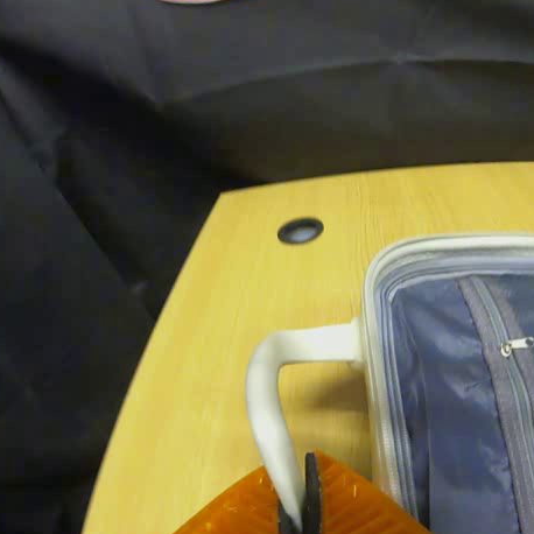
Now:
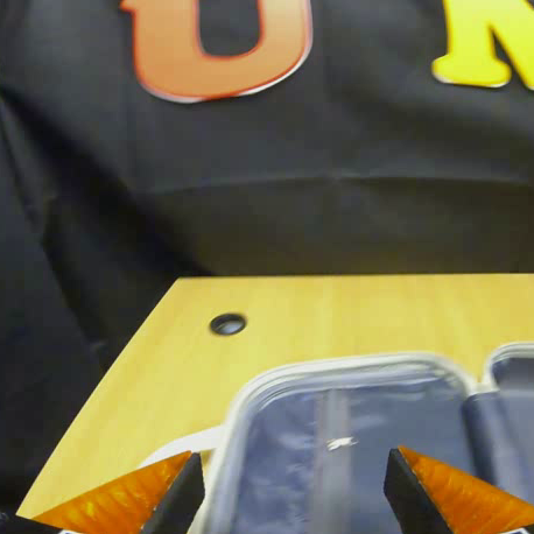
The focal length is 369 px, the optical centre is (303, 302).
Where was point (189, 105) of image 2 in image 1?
[211, 5]
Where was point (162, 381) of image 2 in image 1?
[246, 310]
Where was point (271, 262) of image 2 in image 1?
[334, 163]
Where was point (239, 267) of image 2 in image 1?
[293, 170]
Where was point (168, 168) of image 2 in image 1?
[196, 71]
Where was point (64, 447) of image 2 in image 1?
[133, 420]
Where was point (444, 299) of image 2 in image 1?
out of view
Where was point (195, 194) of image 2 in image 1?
[233, 95]
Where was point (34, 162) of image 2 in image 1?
[31, 99]
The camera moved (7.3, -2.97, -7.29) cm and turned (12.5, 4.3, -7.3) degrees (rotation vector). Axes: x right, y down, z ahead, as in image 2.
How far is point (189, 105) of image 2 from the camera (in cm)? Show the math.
Same point in image 1: (211, 5)
Lens distortion: too large to triangulate
Estimated depth ~ 42.3 cm
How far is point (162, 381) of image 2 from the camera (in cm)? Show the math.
Same point in image 1: (246, 310)
Lens distortion: too large to triangulate
Estimated depth ~ 35.0 cm
